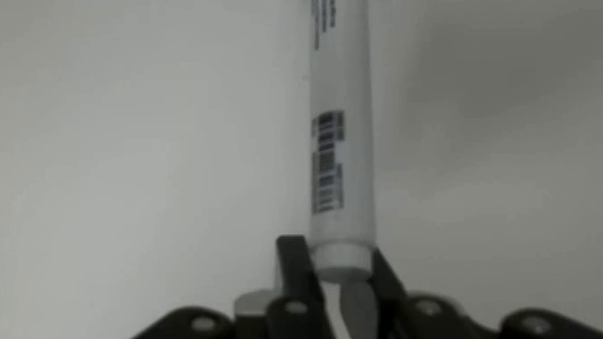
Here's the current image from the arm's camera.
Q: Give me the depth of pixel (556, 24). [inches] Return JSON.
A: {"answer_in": 8.7}
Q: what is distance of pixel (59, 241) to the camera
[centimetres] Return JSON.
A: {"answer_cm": 23.8}
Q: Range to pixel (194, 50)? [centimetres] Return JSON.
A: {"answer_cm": 22.4}
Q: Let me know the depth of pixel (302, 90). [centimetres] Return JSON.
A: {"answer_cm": 22.6}
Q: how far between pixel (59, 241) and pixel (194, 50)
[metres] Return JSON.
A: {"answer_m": 0.089}
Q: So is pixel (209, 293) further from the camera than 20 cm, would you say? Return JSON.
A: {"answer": true}
